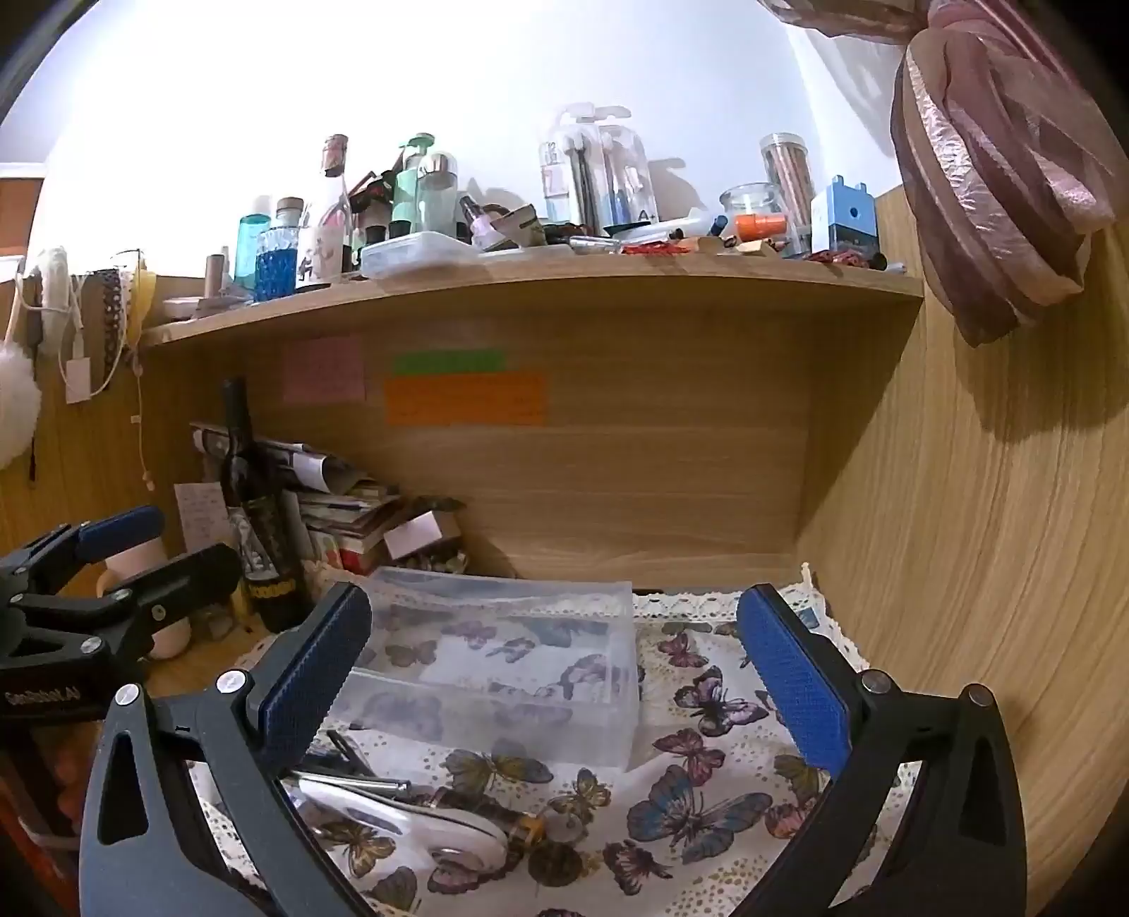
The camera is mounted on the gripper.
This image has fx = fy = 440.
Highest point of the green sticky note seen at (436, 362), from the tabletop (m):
0.275
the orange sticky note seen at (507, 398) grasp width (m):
0.060
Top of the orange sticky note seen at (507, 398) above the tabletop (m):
0.241
